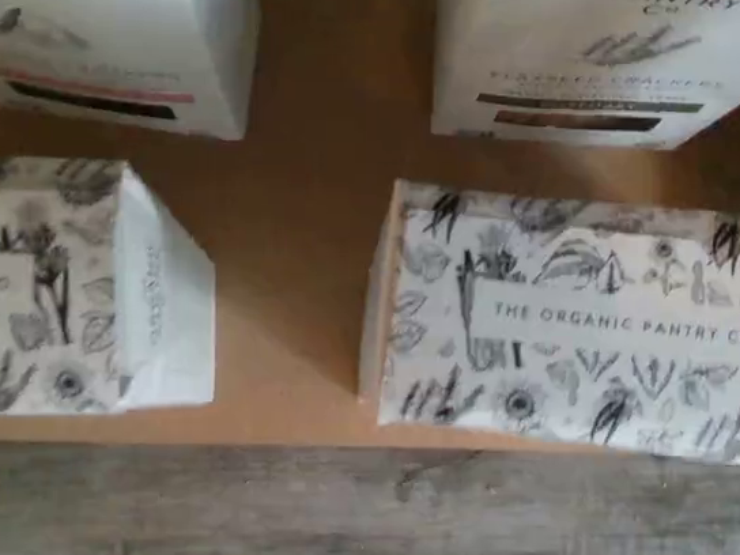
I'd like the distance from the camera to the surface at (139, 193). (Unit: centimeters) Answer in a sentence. Relative to the camera, the surface at (139, 193) sits at a depth of 22.0 cm.
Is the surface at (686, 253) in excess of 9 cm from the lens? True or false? True.
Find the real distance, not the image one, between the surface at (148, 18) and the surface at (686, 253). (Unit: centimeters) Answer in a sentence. distance from the surface at (148, 18) to the surface at (686, 253) is roughly 18.1 cm
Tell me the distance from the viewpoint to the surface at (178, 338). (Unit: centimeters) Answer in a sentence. Relative to the camera, the surface at (178, 338) sits at a depth of 27.4 cm.
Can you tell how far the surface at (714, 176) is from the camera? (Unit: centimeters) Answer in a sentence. The z-distance from the camera to the surface at (714, 176) is 41.0 cm.
